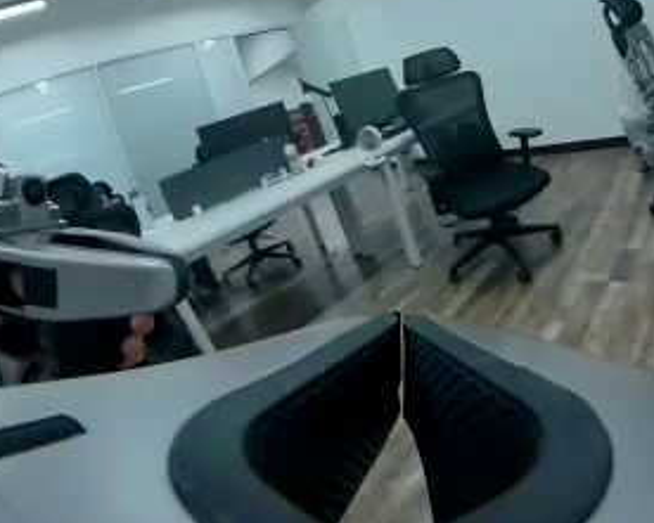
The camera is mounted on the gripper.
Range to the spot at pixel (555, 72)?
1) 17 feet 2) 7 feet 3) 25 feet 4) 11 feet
2
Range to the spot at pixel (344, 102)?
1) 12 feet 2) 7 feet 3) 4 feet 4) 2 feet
2
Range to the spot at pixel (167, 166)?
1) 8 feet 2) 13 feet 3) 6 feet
2
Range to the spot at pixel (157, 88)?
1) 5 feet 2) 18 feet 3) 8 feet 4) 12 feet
4
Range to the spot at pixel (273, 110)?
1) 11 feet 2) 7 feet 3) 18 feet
2
